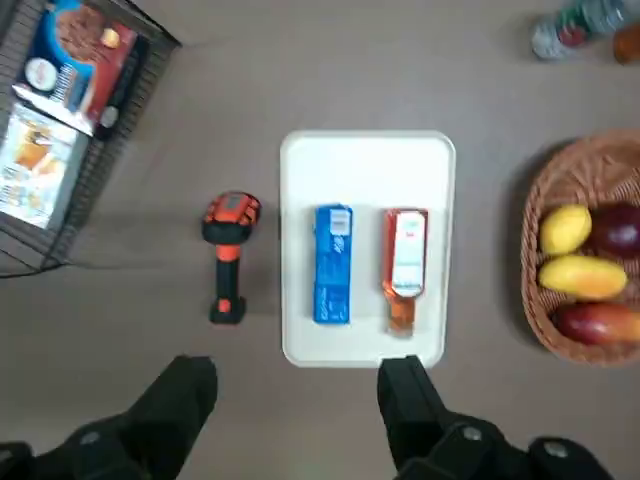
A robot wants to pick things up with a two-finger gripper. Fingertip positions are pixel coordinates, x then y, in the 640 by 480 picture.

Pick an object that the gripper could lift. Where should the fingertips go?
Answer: [[309, 261], [356, 262]]

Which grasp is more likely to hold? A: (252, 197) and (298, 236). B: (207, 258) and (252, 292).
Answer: B

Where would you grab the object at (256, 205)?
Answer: [[213, 260], [247, 259]]

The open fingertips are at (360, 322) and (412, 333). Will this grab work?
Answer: No

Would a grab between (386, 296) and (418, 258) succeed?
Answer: No

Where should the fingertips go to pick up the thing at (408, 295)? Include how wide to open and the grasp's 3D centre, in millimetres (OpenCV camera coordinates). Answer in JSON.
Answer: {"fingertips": [[377, 277], [427, 278]], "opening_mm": 77, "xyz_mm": [122, 52, 595]}

